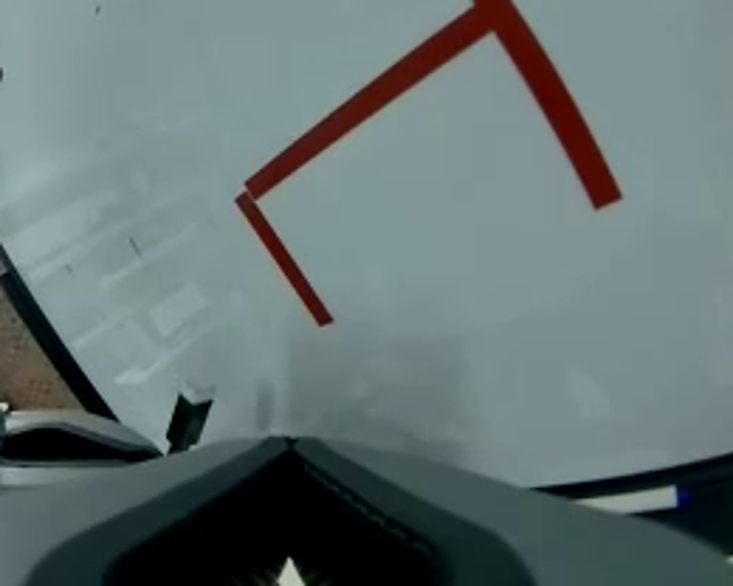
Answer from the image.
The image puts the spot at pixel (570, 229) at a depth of 0.153m.
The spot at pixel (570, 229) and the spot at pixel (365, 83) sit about 0.095m from each other.
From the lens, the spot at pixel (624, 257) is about 0.151m away.
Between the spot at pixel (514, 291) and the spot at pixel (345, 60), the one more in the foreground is the spot at pixel (345, 60).
